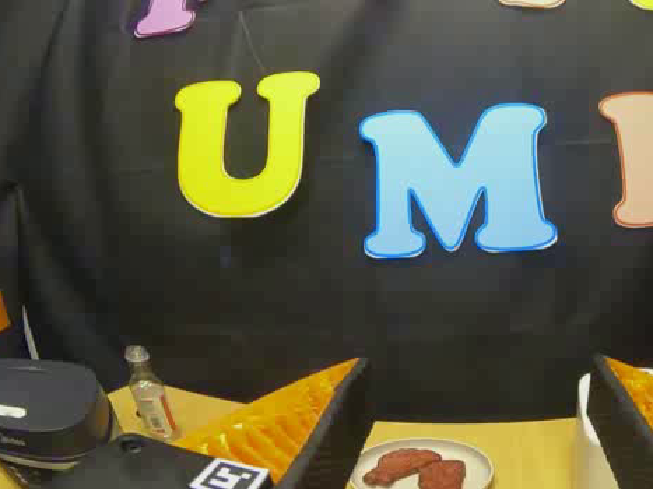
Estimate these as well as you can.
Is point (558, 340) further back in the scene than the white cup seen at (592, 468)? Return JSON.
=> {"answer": true}
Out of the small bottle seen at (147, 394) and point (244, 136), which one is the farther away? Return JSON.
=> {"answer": "point (244, 136)"}
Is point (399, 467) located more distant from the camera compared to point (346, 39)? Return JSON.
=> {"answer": false}
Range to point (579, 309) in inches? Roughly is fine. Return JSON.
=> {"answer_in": 28}
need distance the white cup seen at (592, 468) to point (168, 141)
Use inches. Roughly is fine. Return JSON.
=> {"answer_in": 38}
